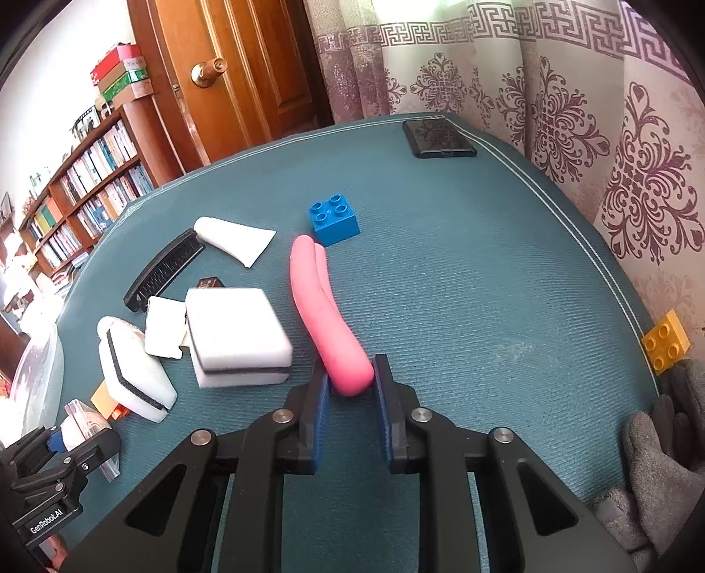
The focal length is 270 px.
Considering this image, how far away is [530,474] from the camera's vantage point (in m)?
0.05

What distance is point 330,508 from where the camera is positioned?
3.71 inches

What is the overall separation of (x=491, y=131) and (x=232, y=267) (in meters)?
0.39

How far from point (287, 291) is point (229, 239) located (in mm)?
84

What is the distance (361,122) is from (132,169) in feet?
3.89

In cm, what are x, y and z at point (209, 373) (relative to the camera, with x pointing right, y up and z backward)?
(-6.5, -3.8, -11.3)

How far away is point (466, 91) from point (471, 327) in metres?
0.44

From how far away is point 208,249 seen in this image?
0.810ft

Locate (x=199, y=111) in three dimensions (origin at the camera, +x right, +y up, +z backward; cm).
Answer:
(-34.7, 42.6, -45.6)

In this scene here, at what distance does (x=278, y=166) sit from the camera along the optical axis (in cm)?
35.0

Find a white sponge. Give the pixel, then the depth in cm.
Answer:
[234,340], 11.9 cm

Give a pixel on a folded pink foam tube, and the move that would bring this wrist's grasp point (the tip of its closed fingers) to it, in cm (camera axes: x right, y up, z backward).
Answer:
(326, 318), offset (-1.0, 2.6, 1.0)

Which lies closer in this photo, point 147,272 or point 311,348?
point 311,348

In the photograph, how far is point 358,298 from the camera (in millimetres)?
168

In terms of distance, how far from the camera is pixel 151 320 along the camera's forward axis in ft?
0.52

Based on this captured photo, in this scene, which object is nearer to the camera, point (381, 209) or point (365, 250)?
point (365, 250)

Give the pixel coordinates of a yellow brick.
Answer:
[665,348]

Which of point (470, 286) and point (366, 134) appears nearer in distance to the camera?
point (470, 286)

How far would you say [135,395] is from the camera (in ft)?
0.38

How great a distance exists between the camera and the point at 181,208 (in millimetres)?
348
